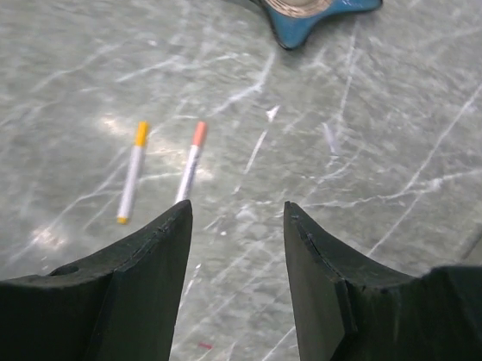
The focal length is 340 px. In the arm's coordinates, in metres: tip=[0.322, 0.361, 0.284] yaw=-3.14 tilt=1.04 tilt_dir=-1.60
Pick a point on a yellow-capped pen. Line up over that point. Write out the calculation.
Yellow-capped pen: pixel (136, 154)
Going straight down, the gripper lands at: (231, 218)
Offset right in the image ≈ -0.116 m
Offset up in the image ≈ 0.075 m
Image right, in the arm's axes = (cos(yaw), sin(yaw)) = (cos(-3.14), sin(-3.14)) = (-1.000, -0.002)
Image up, in the arm's axes = (-sin(yaw), cos(yaw)) = (0.002, -1.000)
Move = offset right × image right + offset up × image up = -0.116 × (-1.000, -0.002) + 0.075 × (0.002, -1.000) = (0.116, -0.075) m
New position = tip + move = (0.322, 0.361) + (0.116, -0.075) = (0.438, 0.286) m
Length of the move = √(0.116² + (-0.075)²) = 0.138 m
Lined up to begin with (within 0.02 m)? 0.138 ≥ 0.02, so no
